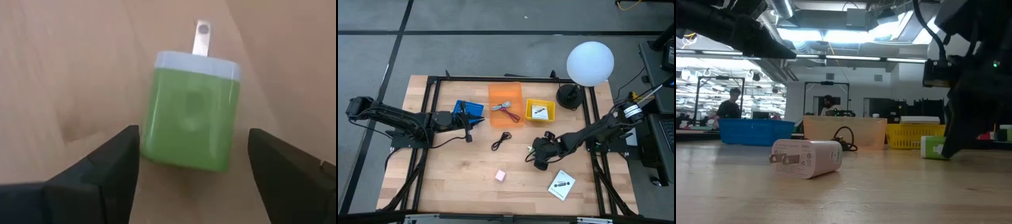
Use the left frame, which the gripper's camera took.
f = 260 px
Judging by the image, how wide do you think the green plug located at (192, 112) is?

Side to side, the width of the green plug located at (192, 112) is about 2.9 cm.

